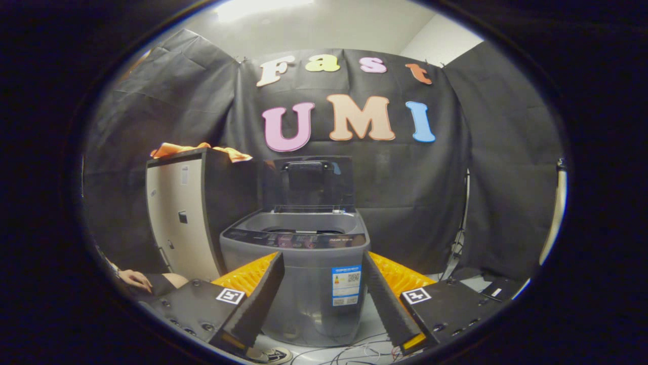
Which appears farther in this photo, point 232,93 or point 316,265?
point 232,93

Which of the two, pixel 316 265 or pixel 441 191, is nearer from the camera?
pixel 316 265

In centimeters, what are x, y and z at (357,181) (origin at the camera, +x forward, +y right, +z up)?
(73.5, 13.0, 4.0)

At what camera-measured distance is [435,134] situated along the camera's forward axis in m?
0.721

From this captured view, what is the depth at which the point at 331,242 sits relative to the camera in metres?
0.347

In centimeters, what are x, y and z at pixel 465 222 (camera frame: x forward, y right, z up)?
(83.4, 94.6, -26.7)

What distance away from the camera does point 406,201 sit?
28.91 inches

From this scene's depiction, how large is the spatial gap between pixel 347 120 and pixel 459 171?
2.352 feet

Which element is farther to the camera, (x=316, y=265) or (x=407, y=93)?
(x=407, y=93)

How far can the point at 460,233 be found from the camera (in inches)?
33.14

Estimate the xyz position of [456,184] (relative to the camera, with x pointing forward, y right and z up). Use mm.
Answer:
(731, 717, 28)

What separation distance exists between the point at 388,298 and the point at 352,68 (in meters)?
1.094

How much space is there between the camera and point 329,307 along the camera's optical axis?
31.6cm

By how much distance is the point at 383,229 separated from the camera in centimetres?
74.2

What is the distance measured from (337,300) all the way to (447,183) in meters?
0.823

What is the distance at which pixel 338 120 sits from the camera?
2.358 ft

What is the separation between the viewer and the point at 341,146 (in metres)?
0.728

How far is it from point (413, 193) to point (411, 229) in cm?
20.7

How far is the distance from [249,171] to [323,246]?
0.420m

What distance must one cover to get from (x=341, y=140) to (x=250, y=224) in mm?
550

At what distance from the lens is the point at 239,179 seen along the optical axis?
1.586ft
